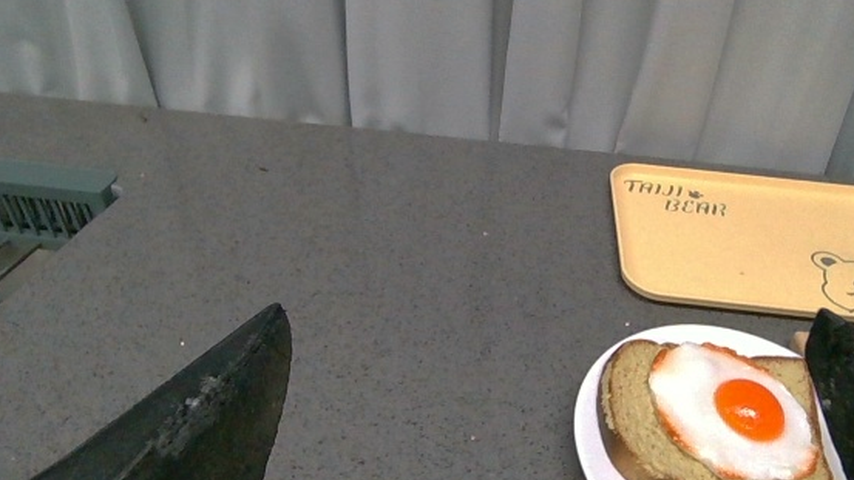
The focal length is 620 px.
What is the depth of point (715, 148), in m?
0.736
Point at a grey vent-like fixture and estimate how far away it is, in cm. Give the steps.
Position in the image: (48, 207)
Edges: (47, 247), (57, 167)
Span in pixels = √((57 - 47)² + (247 - 167)²) = 81 px
Real span ≈ 9.0 cm
Distance = focal length · real span / span in pixels = 620 · 9.0 / 81 = 68.9 cm
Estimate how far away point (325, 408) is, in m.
0.415
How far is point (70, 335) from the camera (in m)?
0.461
